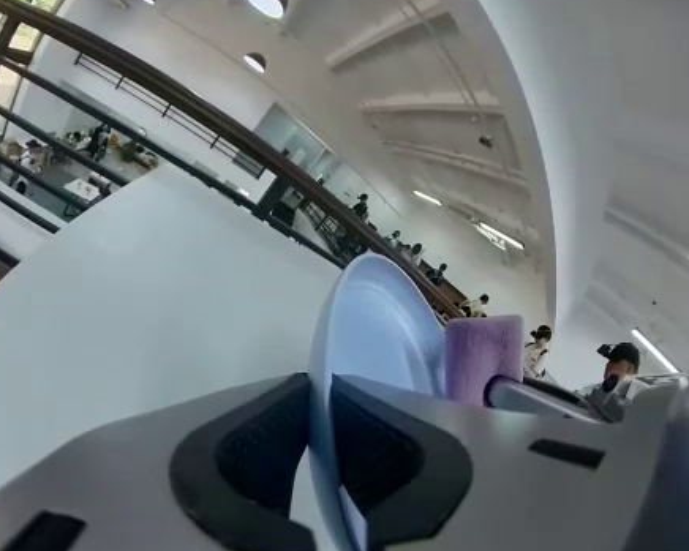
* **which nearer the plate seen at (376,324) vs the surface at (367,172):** the plate seen at (376,324)
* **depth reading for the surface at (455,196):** 20.1 feet
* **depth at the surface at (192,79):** 12.4 feet
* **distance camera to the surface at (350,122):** 19.7 feet
